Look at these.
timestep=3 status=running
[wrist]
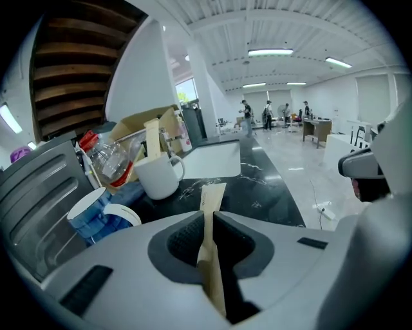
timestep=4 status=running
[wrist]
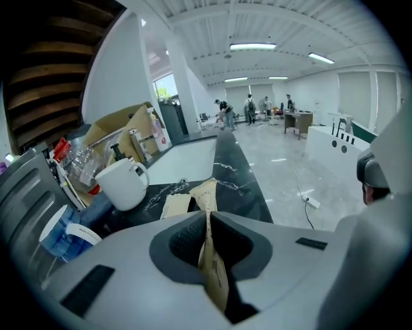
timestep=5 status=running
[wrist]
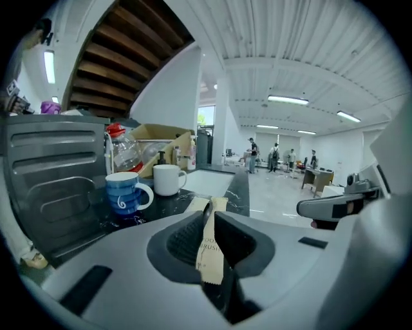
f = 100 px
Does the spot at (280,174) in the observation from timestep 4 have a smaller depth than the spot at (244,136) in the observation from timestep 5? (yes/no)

yes

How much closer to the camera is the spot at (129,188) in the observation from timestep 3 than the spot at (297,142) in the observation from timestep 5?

408.7 cm

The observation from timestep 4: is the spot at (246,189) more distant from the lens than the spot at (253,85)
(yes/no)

no

